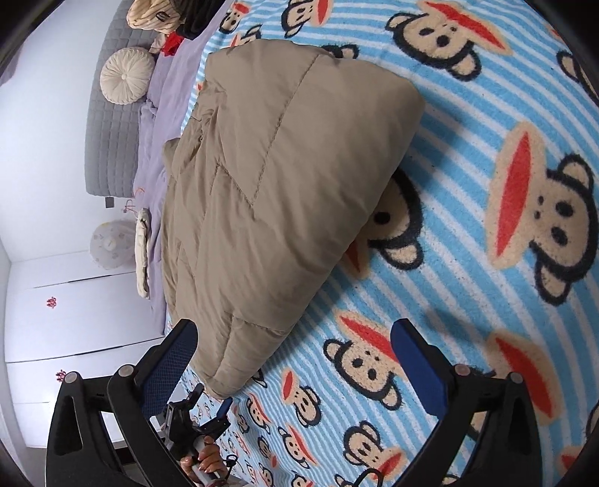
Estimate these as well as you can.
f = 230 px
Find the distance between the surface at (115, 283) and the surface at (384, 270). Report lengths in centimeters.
Looks like 239.8 centimeters.
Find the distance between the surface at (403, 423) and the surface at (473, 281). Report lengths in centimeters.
Looks like 12.2 centimeters.
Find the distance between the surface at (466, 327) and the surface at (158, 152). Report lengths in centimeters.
Looks like 88.4 centimeters.
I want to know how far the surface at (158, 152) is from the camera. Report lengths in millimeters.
The surface at (158, 152) sits about 643 millimeters away.
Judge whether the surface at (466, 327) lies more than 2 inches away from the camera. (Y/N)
Y.
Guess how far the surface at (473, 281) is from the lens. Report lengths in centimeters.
9.4 centimeters.
